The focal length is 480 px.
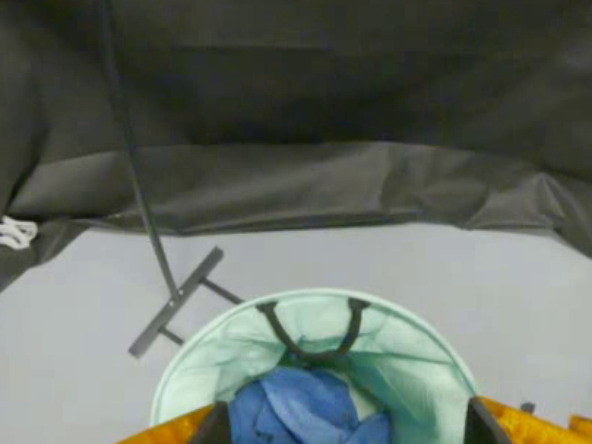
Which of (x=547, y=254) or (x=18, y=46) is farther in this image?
(x=547, y=254)

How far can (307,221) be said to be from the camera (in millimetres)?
974

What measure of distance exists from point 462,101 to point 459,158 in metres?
0.184

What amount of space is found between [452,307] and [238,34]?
744mm

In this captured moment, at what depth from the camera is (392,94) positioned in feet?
2.270

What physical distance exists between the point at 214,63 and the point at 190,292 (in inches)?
20.43

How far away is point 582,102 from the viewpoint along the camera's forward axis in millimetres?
673

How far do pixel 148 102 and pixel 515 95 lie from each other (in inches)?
23.34

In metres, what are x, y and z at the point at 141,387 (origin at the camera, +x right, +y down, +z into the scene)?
(-0.302, 0.354, 0.806)

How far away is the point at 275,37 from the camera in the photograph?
1.931 ft

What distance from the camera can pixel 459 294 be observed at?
96.4 centimetres

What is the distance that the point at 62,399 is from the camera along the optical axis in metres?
0.775

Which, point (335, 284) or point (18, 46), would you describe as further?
point (335, 284)

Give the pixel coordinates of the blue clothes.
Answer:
[309, 435]

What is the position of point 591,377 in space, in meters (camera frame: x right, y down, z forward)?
(0.665, 0.417, 0.864)

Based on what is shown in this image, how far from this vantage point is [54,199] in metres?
0.887

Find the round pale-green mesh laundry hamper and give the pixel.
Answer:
[198, 376]

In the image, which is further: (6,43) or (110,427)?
(110,427)

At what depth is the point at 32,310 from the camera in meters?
0.874

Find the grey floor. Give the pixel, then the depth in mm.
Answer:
(67,365), 816 mm
